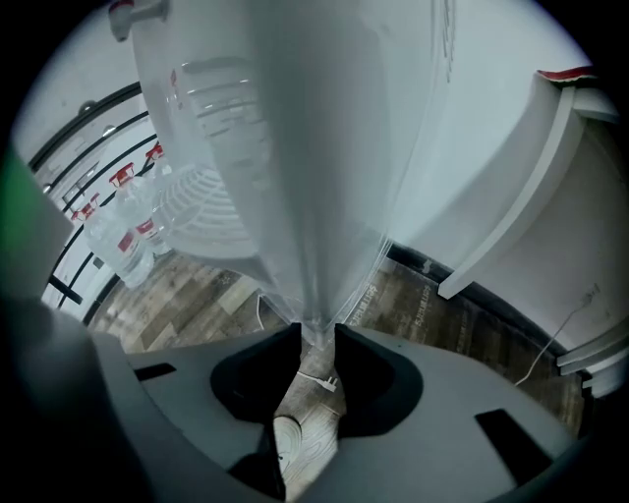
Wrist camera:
Quick one: point (217,317) nearer the lens than point (442,204)?
no
What's the depth of point (440,304) in this frame?
450 mm
What's the depth of point (252,307) in this frame?
486 mm
distance point (432,278) and point (439,267)
63 mm
Please estimate how far point (252,307) lies from point (324,367).
313 mm
Tell me how far into the scene point (439,267) sits, measured from the camera.
454 mm
Less than 220 mm between the lens and point (324,367)?
no
